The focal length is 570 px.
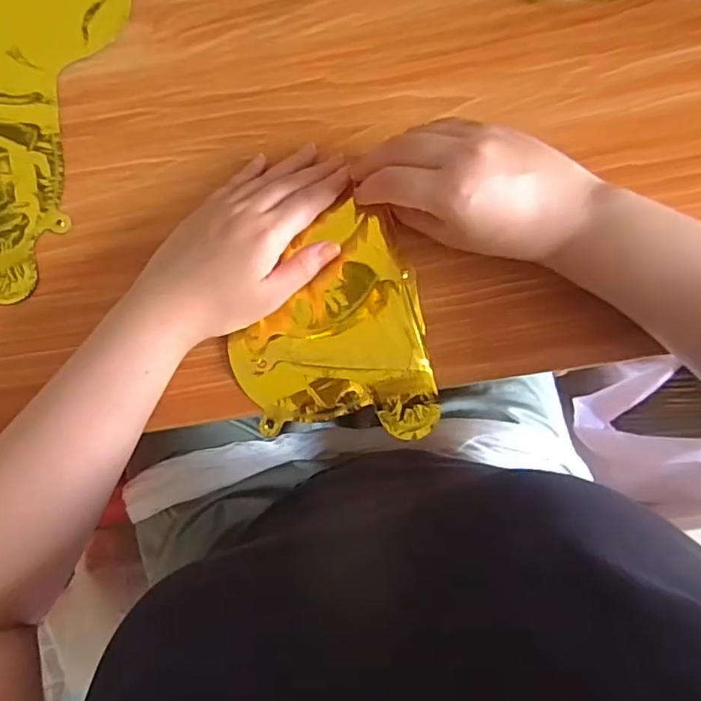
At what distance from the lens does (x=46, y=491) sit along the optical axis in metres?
0.302

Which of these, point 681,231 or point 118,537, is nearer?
point 681,231

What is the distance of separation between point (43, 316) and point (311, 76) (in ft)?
0.865

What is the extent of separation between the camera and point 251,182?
0.387 metres

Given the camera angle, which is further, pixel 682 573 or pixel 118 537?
pixel 118 537

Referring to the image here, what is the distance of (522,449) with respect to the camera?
1.944 feet

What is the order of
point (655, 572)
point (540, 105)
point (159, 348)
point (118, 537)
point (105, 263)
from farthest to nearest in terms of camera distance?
point (118, 537) → point (540, 105) → point (105, 263) → point (159, 348) → point (655, 572)

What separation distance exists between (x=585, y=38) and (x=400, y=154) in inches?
7.47

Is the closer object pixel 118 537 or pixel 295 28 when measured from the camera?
pixel 295 28

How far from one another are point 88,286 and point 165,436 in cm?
26.8

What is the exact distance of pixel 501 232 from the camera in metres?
0.354

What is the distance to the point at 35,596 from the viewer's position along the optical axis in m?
0.324

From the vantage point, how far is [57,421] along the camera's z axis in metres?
0.316

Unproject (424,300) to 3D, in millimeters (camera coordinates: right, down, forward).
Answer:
(46, -34, 413)

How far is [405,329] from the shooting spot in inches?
15.46

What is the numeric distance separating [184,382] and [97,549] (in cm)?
42.8

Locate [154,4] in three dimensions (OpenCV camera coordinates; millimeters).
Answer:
(-152, -263, 421)

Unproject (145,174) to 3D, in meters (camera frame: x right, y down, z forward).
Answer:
(-0.153, -0.130, 0.405)

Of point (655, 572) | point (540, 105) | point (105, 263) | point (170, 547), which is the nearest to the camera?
point (655, 572)

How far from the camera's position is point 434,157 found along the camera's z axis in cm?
34.1

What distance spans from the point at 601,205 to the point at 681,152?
0.119m

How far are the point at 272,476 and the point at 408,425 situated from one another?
257 millimetres

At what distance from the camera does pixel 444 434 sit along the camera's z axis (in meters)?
0.604
